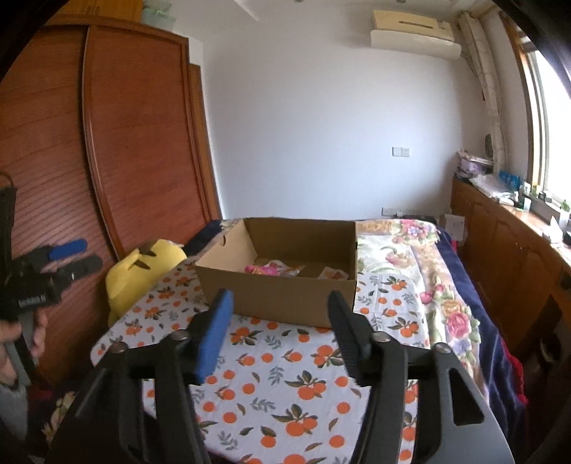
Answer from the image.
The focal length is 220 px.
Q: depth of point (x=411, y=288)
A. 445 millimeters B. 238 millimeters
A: A. 445 millimeters
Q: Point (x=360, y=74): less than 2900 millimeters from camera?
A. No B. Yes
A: B. Yes
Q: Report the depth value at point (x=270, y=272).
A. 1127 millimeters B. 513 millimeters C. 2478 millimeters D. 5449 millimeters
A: B. 513 millimeters
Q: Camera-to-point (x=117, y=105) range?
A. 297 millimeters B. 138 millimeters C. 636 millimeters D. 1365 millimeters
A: C. 636 millimeters
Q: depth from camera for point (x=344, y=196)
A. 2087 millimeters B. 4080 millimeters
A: A. 2087 millimeters
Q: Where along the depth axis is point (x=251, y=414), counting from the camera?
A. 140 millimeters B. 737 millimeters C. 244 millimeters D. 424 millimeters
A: C. 244 millimeters
